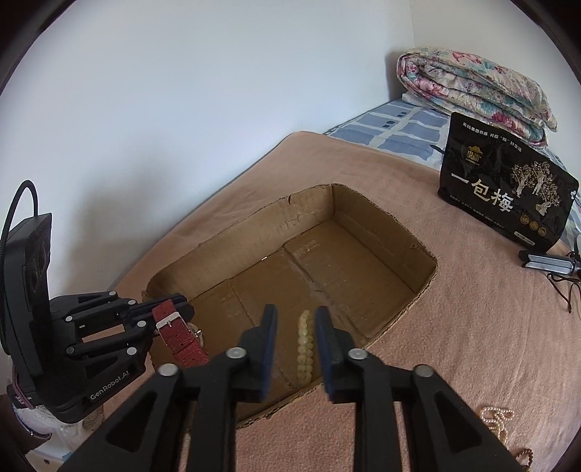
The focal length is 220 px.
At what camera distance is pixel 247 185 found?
15.66 inches

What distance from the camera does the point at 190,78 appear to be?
0.836ft

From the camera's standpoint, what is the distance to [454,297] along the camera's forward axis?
0.667 feet

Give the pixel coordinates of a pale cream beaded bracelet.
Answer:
[304,349]

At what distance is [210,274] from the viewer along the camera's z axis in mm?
249

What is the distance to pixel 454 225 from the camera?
0.872ft

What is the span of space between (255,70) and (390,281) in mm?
439

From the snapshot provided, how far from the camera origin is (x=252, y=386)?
67 millimetres

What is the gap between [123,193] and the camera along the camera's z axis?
0.272 meters

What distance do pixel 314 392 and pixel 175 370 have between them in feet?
0.501

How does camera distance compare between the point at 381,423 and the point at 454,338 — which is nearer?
the point at 381,423

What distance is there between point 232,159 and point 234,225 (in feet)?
0.770

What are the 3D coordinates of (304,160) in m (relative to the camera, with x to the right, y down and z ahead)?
(0.025, -0.184, 0.421)

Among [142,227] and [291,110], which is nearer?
[142,227]

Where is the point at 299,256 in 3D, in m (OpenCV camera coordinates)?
(0.009, 0.006, 0.268)

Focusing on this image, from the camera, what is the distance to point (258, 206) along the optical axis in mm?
357

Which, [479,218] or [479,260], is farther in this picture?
[479,218]

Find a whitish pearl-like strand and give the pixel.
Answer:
[497, 418]

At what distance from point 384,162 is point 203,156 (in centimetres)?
33.8
